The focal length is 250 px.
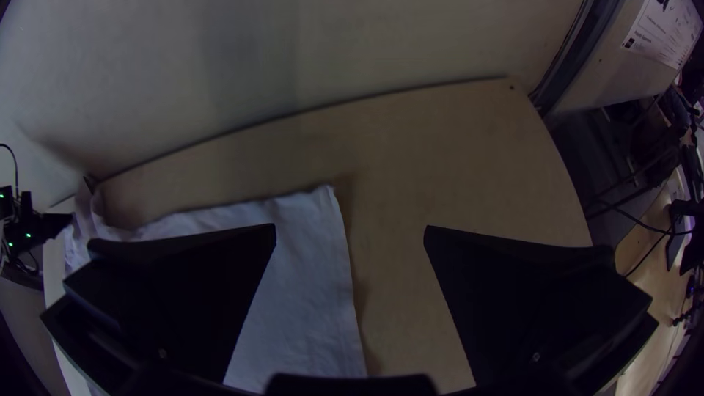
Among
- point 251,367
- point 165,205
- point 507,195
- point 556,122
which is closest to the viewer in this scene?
point 251,367

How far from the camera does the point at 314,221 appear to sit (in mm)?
242

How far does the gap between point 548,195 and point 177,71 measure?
44.6 centimetres

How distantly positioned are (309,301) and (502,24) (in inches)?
14.98

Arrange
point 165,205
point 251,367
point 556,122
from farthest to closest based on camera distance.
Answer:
point 556,122, point 165,205, point 251,367

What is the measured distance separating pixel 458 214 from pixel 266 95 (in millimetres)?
254

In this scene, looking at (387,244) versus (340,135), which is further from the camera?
(340,135)

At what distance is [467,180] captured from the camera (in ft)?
0.822

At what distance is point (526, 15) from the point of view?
0.721ft

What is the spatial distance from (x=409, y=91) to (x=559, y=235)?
262mm

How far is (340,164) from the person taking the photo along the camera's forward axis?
0.888 feet

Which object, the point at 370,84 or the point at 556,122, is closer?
the point at 370,84

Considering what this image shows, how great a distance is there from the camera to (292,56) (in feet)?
0.799

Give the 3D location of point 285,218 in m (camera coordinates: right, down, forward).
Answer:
(-0.066, 0.052, 0.245)

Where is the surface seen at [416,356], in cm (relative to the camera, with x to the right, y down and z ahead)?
(6.2, 17.7, 18.2)

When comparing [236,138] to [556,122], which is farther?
[556,122]

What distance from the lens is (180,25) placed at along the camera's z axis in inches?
6.66

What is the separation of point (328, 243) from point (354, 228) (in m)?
0.029

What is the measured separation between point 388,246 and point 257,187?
154 mm

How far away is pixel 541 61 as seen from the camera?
30.0cm

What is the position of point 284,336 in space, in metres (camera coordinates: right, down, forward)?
(-0.063, 0.163, 0.196)

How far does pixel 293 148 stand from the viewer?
0.284 meters

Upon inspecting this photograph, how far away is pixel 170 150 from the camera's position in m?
0.318
